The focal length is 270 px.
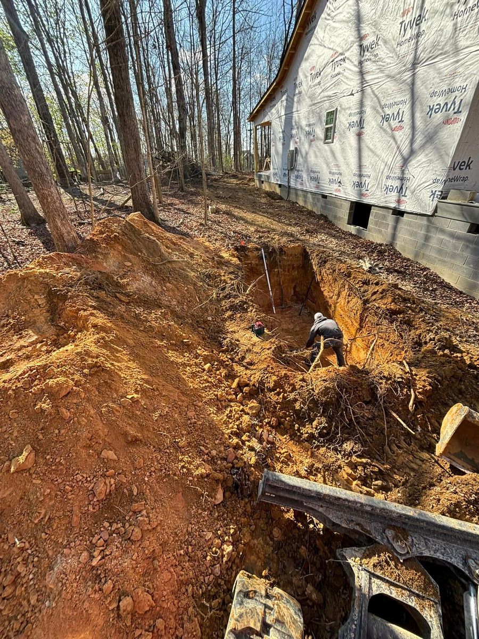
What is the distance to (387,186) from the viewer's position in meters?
7.29

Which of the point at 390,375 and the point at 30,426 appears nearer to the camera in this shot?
the point at 30,426

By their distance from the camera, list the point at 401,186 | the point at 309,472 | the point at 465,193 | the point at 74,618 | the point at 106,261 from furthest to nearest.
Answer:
the point at 401,186
the point at 465,193
the point at 106,261
the point at 309,472
the point at 74,618

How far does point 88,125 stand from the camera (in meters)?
4.15

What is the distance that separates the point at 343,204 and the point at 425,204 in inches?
122

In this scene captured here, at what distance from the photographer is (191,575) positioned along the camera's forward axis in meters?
1.93

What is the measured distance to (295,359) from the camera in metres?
4.81

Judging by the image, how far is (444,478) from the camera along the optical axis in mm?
2766

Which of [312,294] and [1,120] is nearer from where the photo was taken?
[312,294]

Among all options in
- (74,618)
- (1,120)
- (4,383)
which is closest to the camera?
(74,618)

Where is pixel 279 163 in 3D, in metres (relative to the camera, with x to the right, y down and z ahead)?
(1.97, -7.62, 12.97)

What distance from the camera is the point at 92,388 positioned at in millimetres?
2473

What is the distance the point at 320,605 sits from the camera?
6.61 feet

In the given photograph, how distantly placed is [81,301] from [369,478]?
151 inches

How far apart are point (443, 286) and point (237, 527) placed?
6.21 meters

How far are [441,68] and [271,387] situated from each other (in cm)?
766

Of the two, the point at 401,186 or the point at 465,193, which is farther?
the point at 401,186

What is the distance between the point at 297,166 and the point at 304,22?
4564mm

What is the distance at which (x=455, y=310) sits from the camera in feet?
16.5

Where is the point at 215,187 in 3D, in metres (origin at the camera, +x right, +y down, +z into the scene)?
(-1.37, -7.47, 15.03)

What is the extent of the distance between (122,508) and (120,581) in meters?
0.41

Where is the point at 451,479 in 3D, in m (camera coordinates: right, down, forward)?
(2.19, 1.65, 2.74)

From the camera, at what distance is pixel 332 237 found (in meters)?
8.41
